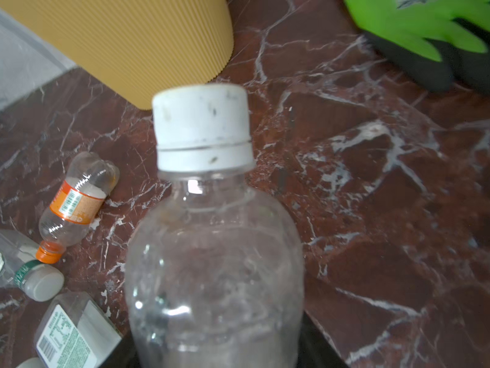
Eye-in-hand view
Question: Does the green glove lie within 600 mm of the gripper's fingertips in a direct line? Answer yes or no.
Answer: yes

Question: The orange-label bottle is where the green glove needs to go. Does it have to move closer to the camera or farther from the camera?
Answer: farther

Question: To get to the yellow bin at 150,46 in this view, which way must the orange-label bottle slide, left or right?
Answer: right

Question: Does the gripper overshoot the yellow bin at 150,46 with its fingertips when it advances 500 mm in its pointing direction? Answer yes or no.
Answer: yes

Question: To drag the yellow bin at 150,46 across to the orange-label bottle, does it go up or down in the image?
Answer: down

